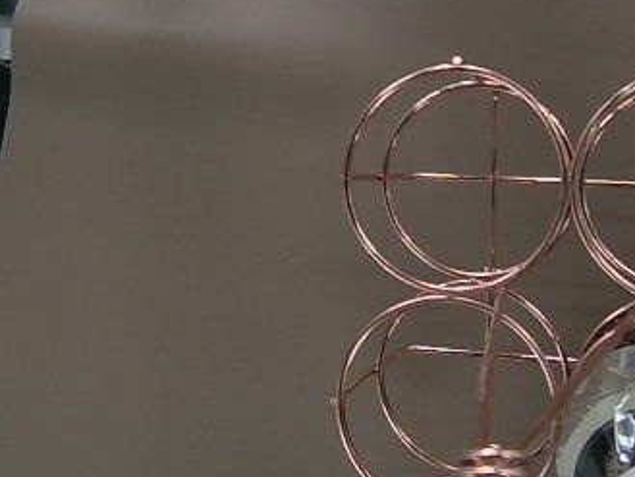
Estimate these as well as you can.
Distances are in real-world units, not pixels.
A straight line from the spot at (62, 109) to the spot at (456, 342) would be 12.8 inches long.
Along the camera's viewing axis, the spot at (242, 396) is 23.6 inches out.
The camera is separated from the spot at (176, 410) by 24.2 inches.
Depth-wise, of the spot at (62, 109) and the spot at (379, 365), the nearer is the spot at (379, 365).
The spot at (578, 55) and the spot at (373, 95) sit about 5.2 inches from each other.
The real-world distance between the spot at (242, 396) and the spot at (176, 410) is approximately 1.9 inches.
